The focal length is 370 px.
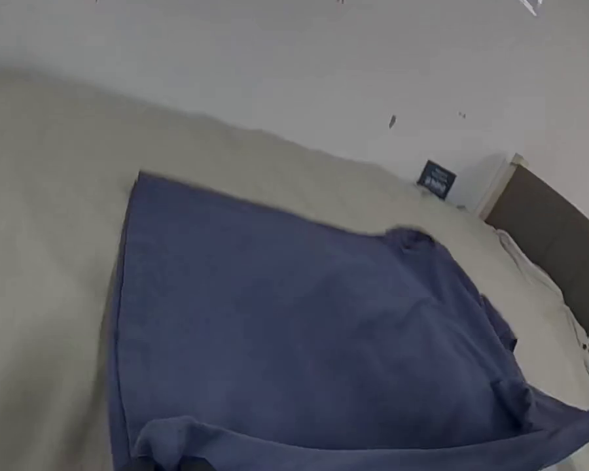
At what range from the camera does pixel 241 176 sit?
0.58 metres

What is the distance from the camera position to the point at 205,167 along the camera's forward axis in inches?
21.80

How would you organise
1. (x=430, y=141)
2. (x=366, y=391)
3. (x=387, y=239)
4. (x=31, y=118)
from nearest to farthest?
(x=366, y=391) < (x=31, y=118) < (x=387, y=239) < (x=430, y=141)

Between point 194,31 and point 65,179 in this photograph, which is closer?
point 65,179

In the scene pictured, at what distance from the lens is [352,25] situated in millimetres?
1040

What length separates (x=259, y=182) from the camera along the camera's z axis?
59.8 centimetres

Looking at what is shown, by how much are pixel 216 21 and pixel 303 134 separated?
0.43m

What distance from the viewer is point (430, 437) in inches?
11.83

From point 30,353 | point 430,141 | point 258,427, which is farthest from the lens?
point 430,141

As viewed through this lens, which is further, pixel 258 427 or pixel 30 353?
pixel 258 427

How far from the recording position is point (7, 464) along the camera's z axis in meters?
0.12

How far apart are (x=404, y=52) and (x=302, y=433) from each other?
121.0 centimetres

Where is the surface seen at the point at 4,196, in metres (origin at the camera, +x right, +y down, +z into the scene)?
(-0.275, -0.050, 0.285)

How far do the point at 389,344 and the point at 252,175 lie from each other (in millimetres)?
359

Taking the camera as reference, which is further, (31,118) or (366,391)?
(31,118)

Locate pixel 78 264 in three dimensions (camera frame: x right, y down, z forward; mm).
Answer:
(-173, 20, 264)

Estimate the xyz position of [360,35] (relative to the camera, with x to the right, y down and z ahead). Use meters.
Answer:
(0.239, -0.607, 1.063)

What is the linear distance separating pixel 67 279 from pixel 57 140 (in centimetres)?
28.5

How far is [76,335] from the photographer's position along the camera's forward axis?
0.691ft

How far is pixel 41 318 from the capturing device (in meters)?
0.20

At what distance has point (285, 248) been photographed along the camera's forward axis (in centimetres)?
42.7

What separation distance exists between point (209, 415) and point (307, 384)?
0.305 feet

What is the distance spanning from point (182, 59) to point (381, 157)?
734 mm
